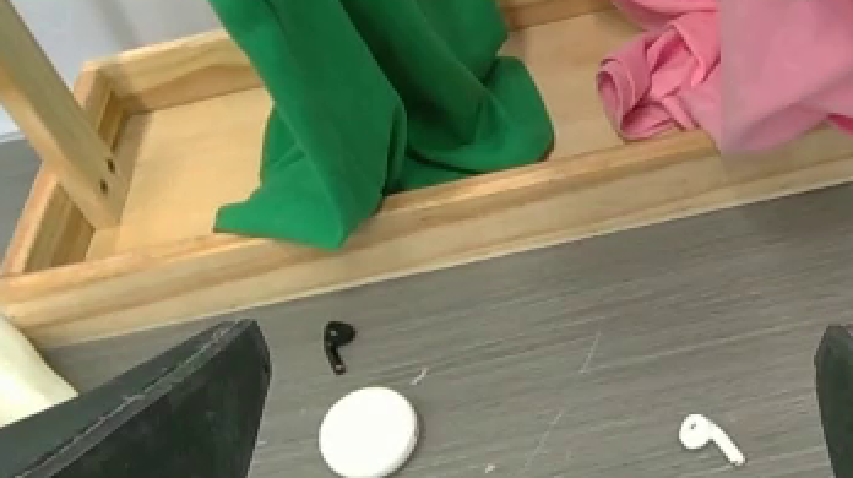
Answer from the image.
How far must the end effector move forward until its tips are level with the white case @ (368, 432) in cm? 14.6
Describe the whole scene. A light wooden frame with a raised rim runs across the back, with a green cloth and a pink cloth draped into it. In front of it lie a black earbud, a white earbud and a round white object. Dark gripper fingers come in at the lower left and right edges.
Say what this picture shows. It shows a wooden tray-like frame with green and pink cloth, and two earbuds and a round white object lying in front of it.
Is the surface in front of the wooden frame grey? Yes, the surface is grey.
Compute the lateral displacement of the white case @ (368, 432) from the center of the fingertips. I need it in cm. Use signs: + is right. -8.8
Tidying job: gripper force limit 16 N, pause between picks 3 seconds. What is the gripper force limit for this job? The gripper force limit is 16 N.
